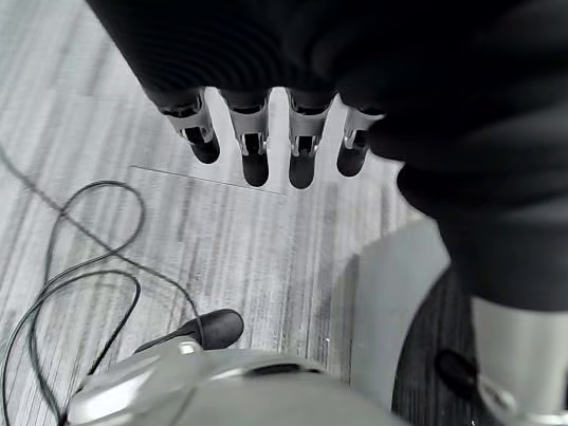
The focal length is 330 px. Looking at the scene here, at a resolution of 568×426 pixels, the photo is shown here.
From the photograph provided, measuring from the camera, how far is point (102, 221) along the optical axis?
1.987 ft

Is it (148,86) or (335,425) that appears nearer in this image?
(148,86)

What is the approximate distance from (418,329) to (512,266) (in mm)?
367

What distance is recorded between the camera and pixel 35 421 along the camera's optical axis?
0.502m

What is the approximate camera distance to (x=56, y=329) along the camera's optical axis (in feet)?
1.787

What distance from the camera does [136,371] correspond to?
270 millimetres

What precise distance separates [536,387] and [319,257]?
1.798ft

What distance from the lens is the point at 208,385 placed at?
198 millimetres

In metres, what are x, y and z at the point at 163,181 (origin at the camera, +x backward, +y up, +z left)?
(-0.644, 0.061, 0.233)

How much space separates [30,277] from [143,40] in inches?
25.44

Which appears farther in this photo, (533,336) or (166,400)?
(166,400)

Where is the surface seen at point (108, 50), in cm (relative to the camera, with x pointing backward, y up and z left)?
(-71.3, 34.2, 36.9)

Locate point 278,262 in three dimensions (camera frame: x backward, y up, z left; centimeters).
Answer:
(-63.2, -9.5, 1.1)

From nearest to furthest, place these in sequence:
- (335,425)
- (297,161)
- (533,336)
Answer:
(533,336) < (335,425) < (297,161)

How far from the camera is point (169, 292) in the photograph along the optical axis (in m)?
0.586

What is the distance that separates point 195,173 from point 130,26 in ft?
1.989

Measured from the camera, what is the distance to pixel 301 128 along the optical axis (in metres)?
0.152

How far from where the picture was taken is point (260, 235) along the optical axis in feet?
2.108

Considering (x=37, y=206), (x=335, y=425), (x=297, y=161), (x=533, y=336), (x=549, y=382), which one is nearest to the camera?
(x=533, y=336)

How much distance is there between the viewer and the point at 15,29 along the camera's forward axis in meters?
0.698

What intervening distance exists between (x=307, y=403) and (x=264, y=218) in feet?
1.622

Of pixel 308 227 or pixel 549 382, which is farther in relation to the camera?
pixel 308 227
